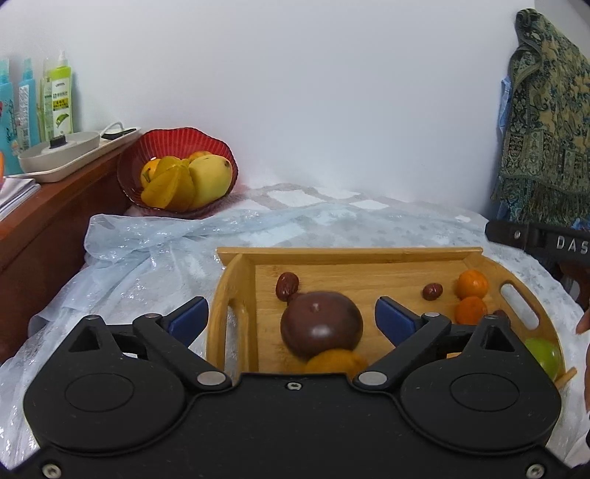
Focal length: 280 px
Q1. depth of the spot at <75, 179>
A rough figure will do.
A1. 30 centimetres

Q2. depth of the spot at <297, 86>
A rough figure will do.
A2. 53 centimetres

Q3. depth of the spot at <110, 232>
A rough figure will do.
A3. 31 centimetres

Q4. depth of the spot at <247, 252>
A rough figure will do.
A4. 30 centimetres

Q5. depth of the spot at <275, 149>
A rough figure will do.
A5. 60 centimetres

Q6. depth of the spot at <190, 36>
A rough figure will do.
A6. 45 centimetres

